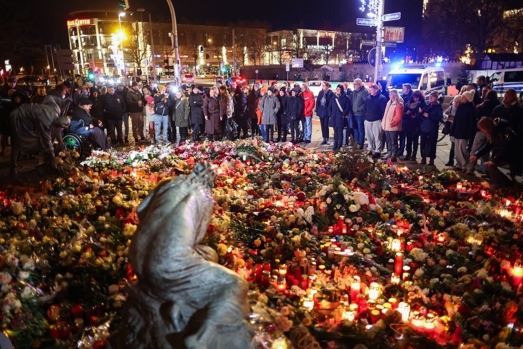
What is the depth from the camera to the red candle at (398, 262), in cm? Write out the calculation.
Edges: (399, 252), (397, 276)
Real span across the line of sight: about 26.9 cm
Span in pixels = sqrt((399 - 397)^2 + (276 - 252)^2) = 24 px
Focal length: about 390 px
Distance from the camera = focal length * real span / span in pixels = 390 * 26.9 / 24 = 437.1 cm
